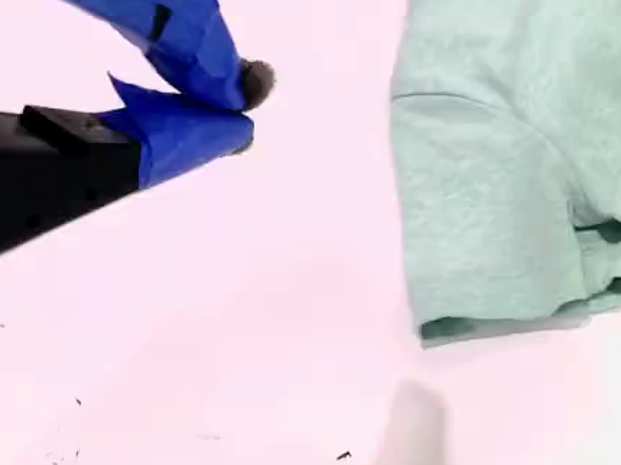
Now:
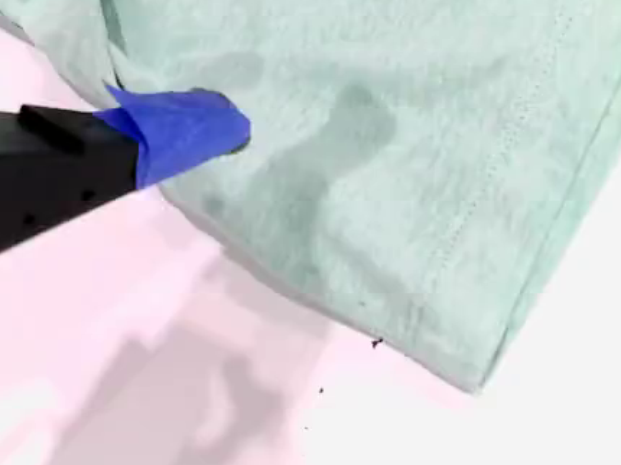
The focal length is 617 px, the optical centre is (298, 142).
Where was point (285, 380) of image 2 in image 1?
out of view
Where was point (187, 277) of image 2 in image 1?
out of view
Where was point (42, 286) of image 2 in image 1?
[575, 408]
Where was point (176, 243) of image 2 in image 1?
out of view
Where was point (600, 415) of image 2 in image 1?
out of view
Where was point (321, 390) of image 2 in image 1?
out of view
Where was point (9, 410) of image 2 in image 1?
out of view
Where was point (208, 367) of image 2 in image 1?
out of view
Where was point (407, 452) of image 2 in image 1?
out of view
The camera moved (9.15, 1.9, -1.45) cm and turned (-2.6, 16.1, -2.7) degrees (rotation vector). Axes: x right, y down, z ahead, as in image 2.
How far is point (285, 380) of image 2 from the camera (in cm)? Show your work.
Same point in image 1: out of view, so can't triangulate
Depth by eye ≈ 14.6 cm
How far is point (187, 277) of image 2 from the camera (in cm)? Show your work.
Same point in image 1: out of view, so can't triangulate
Depth by eye ≈ 16.5 cm
